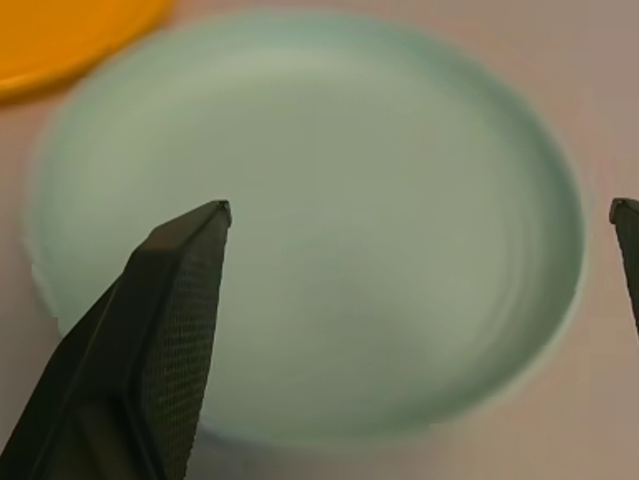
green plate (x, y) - column 312, row 225
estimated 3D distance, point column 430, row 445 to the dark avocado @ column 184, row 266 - No dark avocado visible.
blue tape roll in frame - No.
